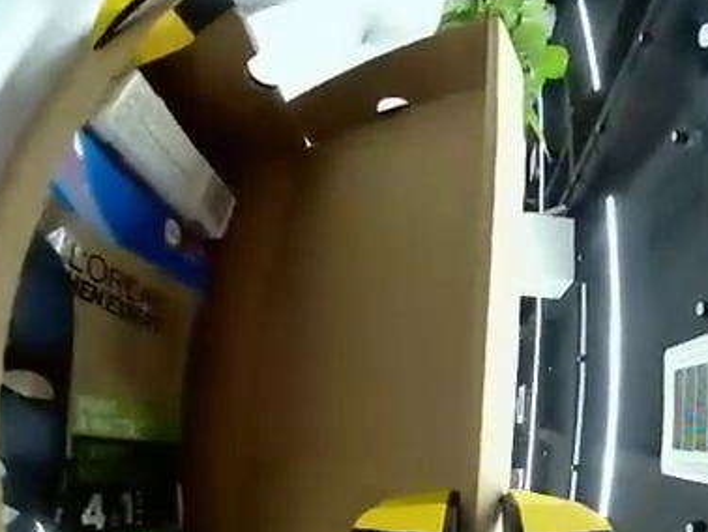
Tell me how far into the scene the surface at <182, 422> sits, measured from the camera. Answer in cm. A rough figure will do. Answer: 19cm.
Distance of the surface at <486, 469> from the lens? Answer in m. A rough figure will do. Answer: 0.10m.
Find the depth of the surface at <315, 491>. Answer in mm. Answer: 156mm.
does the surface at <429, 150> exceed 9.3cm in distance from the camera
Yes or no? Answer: Yes.
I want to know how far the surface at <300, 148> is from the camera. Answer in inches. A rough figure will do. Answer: 10in.
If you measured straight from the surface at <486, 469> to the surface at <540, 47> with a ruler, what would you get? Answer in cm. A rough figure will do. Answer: 61cm.
